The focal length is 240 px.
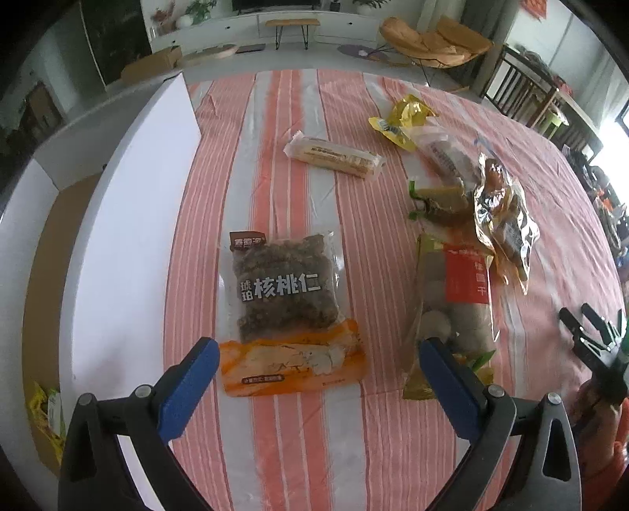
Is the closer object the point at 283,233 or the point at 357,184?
the point at 283,233

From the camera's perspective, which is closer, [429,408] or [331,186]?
[429,408]

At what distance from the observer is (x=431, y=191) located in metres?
0.203

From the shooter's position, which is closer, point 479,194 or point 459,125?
point 479,194

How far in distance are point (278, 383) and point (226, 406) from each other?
4.2 centimetres

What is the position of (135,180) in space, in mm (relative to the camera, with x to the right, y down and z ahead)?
(-122, -60, 120)

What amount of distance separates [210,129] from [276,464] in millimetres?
351

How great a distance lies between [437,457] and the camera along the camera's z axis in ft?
0.444

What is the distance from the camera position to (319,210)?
0.680ft

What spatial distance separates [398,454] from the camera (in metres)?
0.137

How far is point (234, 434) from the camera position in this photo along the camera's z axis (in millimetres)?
136

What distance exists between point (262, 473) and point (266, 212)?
0.210 m

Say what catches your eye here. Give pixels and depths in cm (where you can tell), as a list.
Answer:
- yellow wrapper [405, 118]: 25.6 cm
- orange snack packet [291, 368]: 15.7 cm
- red-labelled bag [456, 299]: 13.2 cm
- long biscuit pack [334, 155]: 21.7 cm
- white cardboard box [130, 220]: 11.9 cm
- yellow packet [42, 417]

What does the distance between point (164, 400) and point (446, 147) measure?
0.326 metres

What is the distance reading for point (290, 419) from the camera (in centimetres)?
14.4

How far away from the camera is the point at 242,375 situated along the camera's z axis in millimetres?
153

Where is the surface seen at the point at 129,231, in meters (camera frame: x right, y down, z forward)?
(-0.120, -0.025, 0.118)

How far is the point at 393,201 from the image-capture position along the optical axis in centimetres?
21.9
